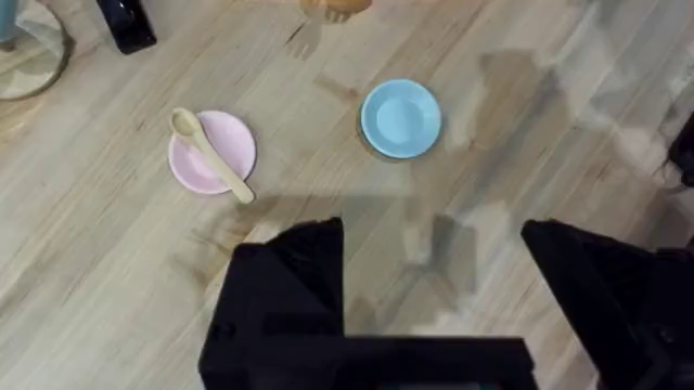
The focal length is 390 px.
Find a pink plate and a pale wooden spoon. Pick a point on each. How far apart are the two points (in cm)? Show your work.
Pink plate: pixel (230, 135), depth ≈ 37.6 cm
Pale wooden spoon: pixel (187, 126), depth ≈ 36.6 cm
Difference in the image plane ≈ 3.8 cm
Depth difference = 37.6 − 36.6 = 1.0 cm
Distance = √(difference in the image plane² + depth difference²) = √(3.8² + 1.0²) = 3.9 cm
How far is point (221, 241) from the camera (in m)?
0.373
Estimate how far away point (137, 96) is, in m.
0.381
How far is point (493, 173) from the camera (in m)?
0.400
